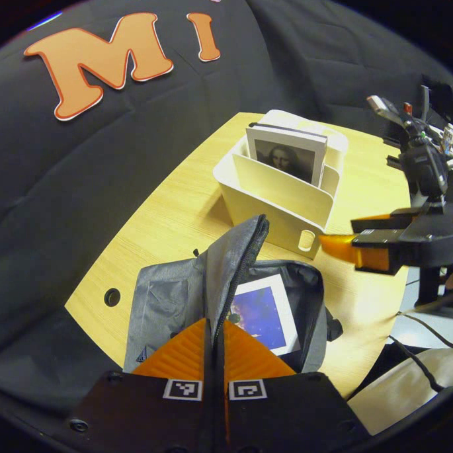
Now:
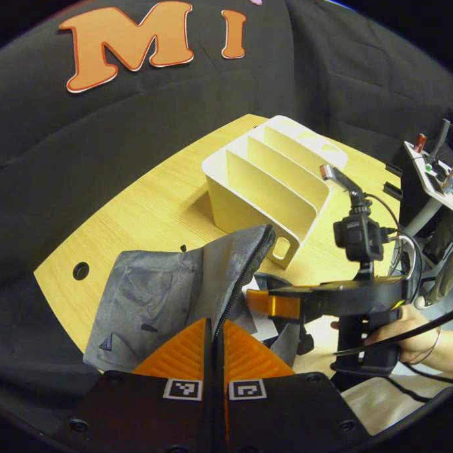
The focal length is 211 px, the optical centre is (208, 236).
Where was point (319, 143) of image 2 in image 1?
[317, 130]
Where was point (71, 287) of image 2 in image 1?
[105, 313]
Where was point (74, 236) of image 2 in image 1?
[97, 264]
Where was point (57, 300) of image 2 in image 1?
[93, 328]
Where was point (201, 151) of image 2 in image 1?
[206, 159]
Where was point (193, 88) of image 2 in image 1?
[180, 97]
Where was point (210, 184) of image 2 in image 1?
[224, 189]
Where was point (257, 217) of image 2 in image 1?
[275, 214]
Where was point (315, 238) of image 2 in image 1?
[336, 223]
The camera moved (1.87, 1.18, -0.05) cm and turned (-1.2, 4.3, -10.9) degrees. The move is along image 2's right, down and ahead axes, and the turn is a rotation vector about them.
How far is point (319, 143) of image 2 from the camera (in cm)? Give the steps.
Match in image 1: (317, 130)
Lens distortion: too large to triangulate
Estimated depth ≈ 49.3 cm
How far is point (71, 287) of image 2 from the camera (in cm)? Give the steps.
Match in image 1: (105, 313)
Lens distortion: too large to triangulate
Estimated depth ≈ 45.8 cm
